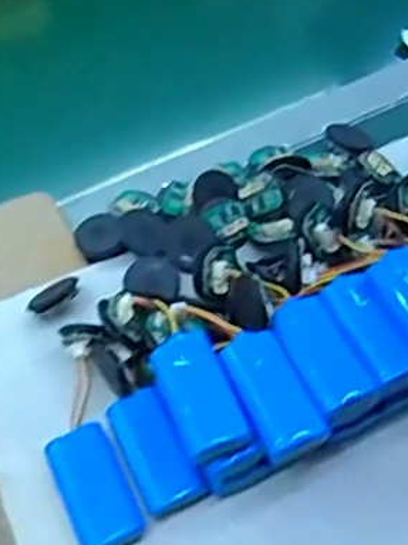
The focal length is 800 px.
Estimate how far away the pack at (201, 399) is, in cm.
44.4
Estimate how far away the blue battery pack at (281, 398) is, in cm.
44.5
